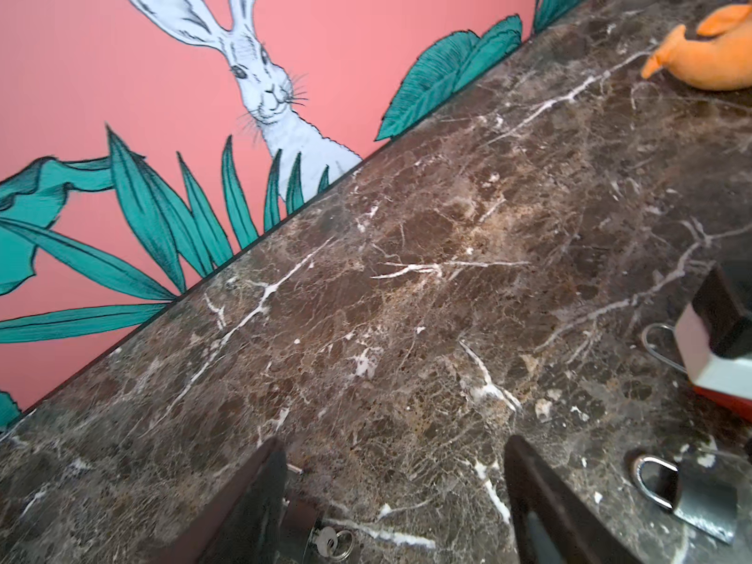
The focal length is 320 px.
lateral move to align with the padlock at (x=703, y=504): right: 194 mm
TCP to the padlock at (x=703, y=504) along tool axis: 51 mm
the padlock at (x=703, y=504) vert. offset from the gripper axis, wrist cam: down: 119 mm
